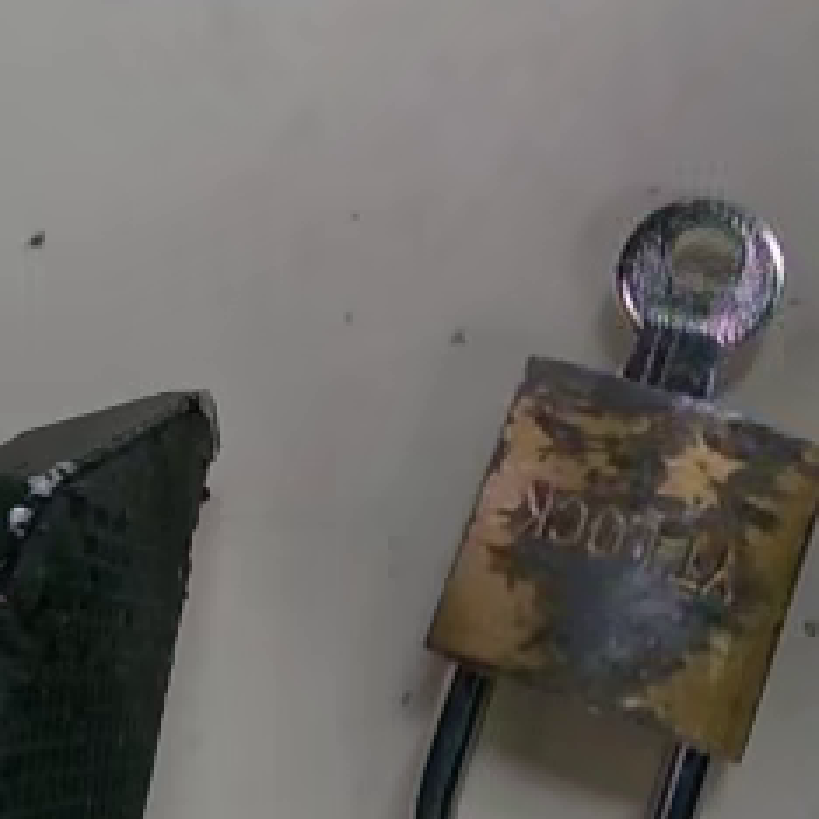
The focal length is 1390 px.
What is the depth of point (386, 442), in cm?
10.9
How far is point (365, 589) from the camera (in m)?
0.106
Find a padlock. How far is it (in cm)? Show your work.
Location: (642, 523)
Opposite edges: (463, 542), (775, 646)
Size in pixels = √((775 − 463)² + (646 − 542)²) = 329 px
Real size ≈ 2.2 cm
Depth = focal length × real size ÷ size in pixels = 1390 × 2.2 ÷ 329 = 9.3 cm
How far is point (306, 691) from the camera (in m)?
0.103
